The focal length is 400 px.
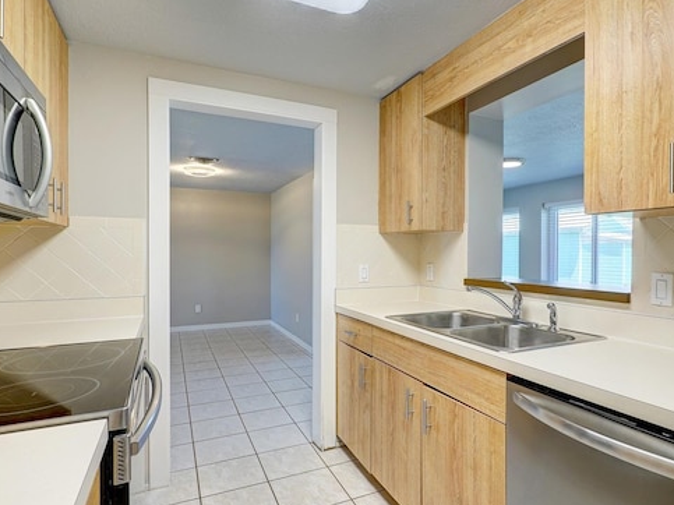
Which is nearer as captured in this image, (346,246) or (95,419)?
(95,419)

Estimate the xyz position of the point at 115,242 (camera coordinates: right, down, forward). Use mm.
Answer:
(-1102, -53, 2123)

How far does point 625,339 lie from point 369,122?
1900 millimetres

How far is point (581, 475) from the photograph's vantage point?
100 cm

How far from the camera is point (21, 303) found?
1971mm

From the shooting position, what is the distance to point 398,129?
2.43m

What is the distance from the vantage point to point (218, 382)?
12.5 feet

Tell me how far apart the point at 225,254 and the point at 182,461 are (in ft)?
14.6

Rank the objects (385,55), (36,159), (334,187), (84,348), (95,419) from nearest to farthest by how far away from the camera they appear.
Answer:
1. (95,419)
2. (36,159)
3. (84,348)
4. (385,55)
5. (334,187)

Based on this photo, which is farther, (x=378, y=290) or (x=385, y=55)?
(x=378, y=290)

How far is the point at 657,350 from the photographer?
127 cm

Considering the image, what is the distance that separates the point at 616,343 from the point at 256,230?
19.6 feet

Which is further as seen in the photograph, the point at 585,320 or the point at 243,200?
the point at 243,200

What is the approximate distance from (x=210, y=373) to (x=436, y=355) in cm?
314

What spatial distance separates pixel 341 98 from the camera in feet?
8.38

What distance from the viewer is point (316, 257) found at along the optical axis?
2.59 meters

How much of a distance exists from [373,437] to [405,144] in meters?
1.64

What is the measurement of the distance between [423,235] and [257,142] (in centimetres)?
202

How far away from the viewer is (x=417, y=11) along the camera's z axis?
5.48 ft

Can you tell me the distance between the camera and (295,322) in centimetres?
558

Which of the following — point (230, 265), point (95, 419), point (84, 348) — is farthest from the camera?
point (230, 265)

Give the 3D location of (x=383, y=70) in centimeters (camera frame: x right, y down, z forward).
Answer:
(26, -102, 223)

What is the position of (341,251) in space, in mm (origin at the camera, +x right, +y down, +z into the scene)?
(36, -5, 2551)
